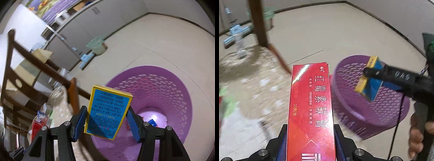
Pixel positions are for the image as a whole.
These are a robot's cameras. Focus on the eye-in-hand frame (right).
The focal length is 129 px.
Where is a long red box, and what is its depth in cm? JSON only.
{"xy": [311, 129], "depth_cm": 10.6}
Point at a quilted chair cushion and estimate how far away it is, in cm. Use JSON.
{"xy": [245, 89], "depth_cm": 24.6}
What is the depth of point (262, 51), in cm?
28.3
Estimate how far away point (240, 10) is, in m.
1.01
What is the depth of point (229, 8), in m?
0.91
